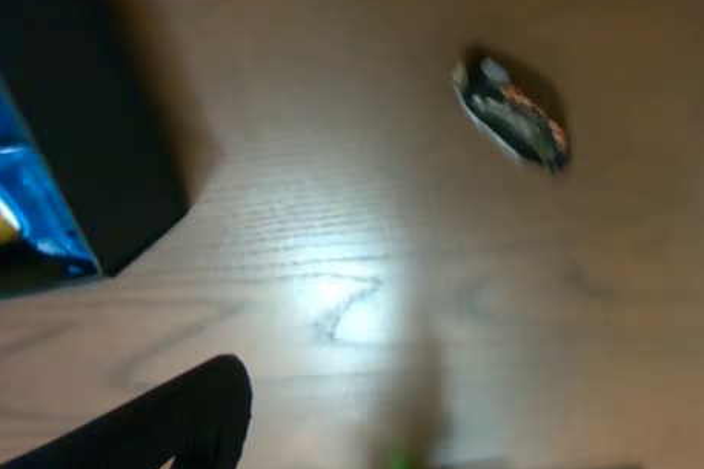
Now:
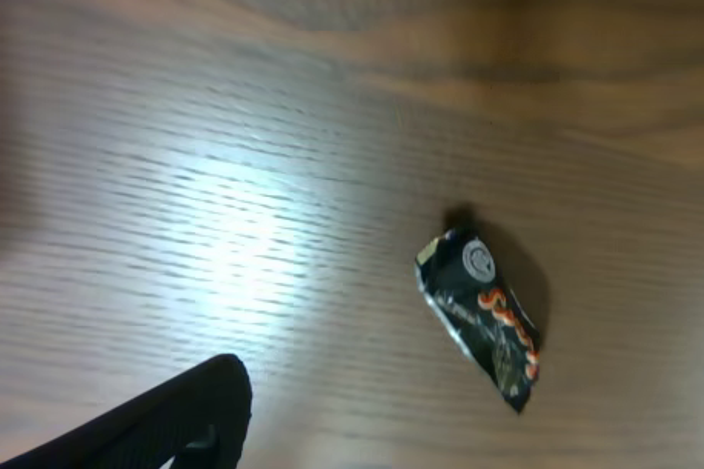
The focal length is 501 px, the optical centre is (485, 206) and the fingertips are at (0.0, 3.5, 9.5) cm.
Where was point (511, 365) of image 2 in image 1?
[542, 137]
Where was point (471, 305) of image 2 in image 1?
[497, 96]
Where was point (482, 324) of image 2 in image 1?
[511, 111]
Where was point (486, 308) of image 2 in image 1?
[509, 95]
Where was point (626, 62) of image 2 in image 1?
out of view
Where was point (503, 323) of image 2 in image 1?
[525, 105]
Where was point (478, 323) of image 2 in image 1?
[509, 112]
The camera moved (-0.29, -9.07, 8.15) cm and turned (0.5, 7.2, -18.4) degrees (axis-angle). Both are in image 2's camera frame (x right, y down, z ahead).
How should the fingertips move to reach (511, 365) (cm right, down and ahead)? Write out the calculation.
Same point in image 1: (542, 137)
Lens distortion: small
Corrected for the turn = (542, 137) rotated by (-0.5, -7.2, 18.4) degrees = (498, 153)
Parallax in y = 153 - 365 = -212 px
Pixels from centre = 153 - 206 = -53 px
Depth = (focal length * move down - pixels from centre * move ahead) / parallax = (501 * (-9.07) - (-53) * 8.15) / (-212) = (-4544.07 - (-431.95)) / (-212) = -4112.12 / (-212) = 19.4 cm
Right of the camera = (x - centre x) * depth / focal length = (511 - 485) * 19.4 / 501 = 1.0 cm
Down from the camera = (y - centre y) * depth / focal length = (365 - 206) * 19.4 / 501 = 6.2 cm
Offset = (right, down, depth) - fingertips = (1.0, 6.2, 19.4) - (0.0, 3.5, 9.5) = (1.0, 2.7, 9.9) cm
Between the fingers? no
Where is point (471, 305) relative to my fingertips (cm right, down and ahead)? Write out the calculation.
Same point in image 1: (497, 96)
Lens distortion: small
Corrected for the turn = (497, 96) rotated by (-0.5, -7.2, 18.4) degrees = (468, 100)
Parallax in y = 100 - 305 = -205 px
Pixels from centre = 100 - 206 = -106 px
Depth = (focal length * move down - pixels from centre * move ahead) / parallax = (501 * (-9.07) - (-106) * 8.15) / (-205) = (-4544.07 - (-863.9)) / (-205) = -3680.17 / (-205) = 18.0 cm
Right of the camera = (x - centre x) * depth / focal length = (471 - 485) * 18.0 / 501 = -0.5 cm
Down from the camera = (y - centre y) * depth / focal length = (305 - 206) * 18.0 / 501 = 3.6 cm
Offset = (right, down, depth) - fingertips = (-0.5, 3.6, 18.0) - (0.0, 3.5, 9.5) = (-0.5, 0.1, 8.5) cm
Between the fingers? no
